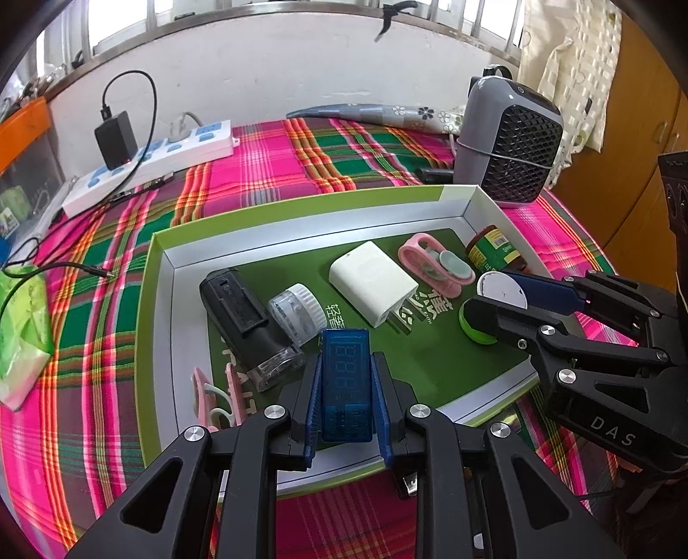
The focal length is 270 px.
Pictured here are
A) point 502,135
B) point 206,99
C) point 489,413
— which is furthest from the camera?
point 206,99

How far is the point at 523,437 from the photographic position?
0.362 feet

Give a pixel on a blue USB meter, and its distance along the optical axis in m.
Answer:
(346, 383), 0.109 m

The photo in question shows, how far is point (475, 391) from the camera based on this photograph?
0.414ft

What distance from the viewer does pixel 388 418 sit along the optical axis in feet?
0.25

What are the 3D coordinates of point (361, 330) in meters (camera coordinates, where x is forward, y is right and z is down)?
(0.123, 0.009, 0.018)

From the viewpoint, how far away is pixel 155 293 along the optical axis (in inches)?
4.77

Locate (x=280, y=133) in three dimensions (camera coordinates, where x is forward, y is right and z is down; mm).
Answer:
(297, -82, -210)

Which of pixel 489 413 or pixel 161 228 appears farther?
pixel 161 228

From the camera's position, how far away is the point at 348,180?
0.21m

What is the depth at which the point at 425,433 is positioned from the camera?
0.223ft

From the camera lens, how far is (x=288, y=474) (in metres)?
0.10

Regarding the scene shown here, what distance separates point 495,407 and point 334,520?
0.292ft

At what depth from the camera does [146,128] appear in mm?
318

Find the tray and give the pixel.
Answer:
[164, 275]

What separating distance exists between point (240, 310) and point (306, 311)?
0.108 feet

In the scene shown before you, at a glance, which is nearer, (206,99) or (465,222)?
(465,222)

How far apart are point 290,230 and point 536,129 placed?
0.741 ft

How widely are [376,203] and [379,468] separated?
15.3cm
